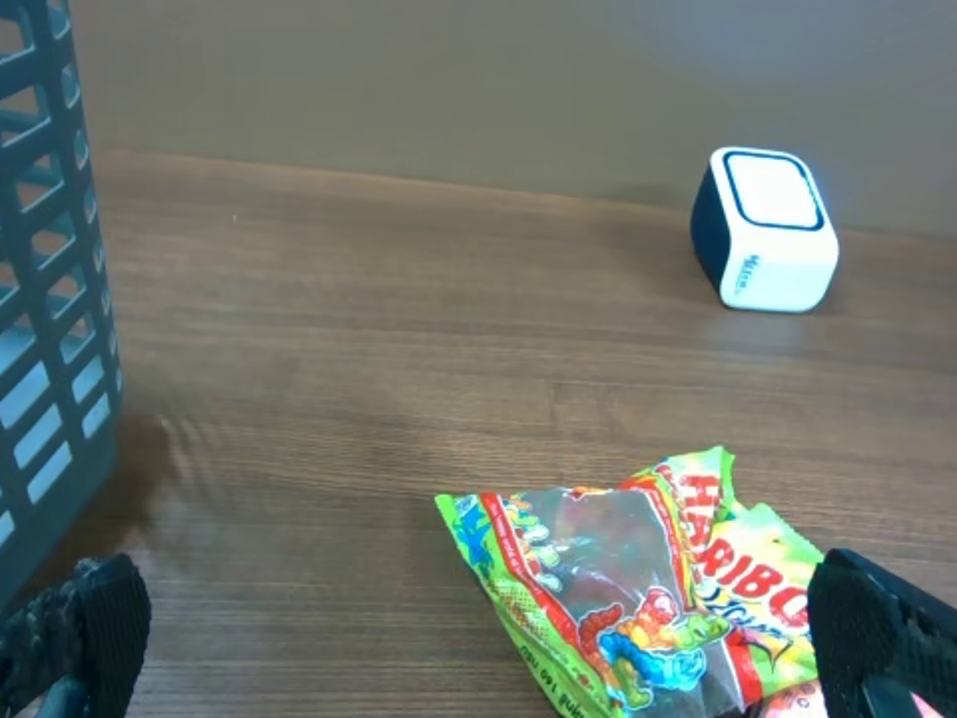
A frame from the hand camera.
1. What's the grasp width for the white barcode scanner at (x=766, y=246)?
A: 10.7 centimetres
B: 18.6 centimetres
A
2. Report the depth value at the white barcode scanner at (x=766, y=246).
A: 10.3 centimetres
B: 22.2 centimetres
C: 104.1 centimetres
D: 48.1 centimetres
D
